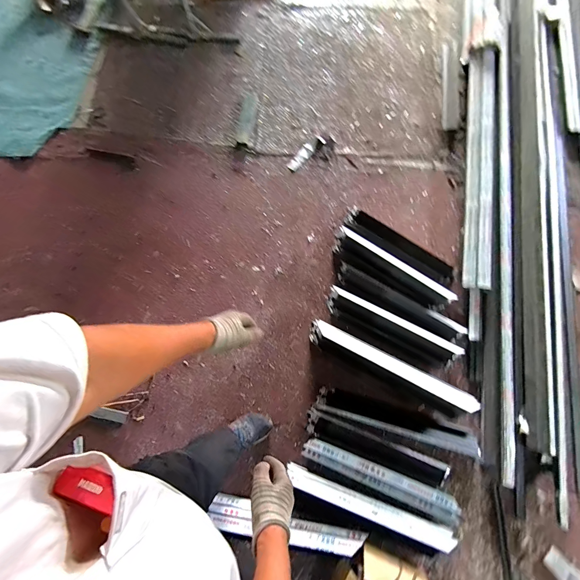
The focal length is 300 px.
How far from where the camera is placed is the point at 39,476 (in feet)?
0.712

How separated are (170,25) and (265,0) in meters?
0.608

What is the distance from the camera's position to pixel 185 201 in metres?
1.537

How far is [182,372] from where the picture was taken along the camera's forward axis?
1.334 metres

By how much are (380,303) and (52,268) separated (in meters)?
1.594

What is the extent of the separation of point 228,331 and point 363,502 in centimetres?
100.3

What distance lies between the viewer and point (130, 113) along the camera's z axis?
1674mm

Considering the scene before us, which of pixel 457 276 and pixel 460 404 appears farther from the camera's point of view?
pixel 457 276

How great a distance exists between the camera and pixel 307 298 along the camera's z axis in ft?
4.620

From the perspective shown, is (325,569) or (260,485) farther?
(325,569)

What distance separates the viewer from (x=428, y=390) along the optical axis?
1.214 m

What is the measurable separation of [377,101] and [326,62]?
1.344 feet

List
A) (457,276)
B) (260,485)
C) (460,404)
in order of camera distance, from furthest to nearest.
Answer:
(457,276)
(460,404)
(260,485)

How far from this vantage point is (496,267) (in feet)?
4.410

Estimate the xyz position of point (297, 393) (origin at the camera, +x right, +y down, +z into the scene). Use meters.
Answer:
(0.031, 0.452, 1.313)

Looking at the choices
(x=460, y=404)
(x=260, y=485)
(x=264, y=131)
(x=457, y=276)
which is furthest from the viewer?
(x=264, y=131)

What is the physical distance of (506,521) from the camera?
1173 millimetres

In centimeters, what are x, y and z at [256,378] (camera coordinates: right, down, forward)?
(-14.7, 39.0, 133.0)

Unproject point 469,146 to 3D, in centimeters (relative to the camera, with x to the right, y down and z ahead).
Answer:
(90.7, -72.5, 151.8)

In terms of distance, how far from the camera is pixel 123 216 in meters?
1.555

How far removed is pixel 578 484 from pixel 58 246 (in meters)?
2.549

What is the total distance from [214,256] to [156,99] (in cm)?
99.0
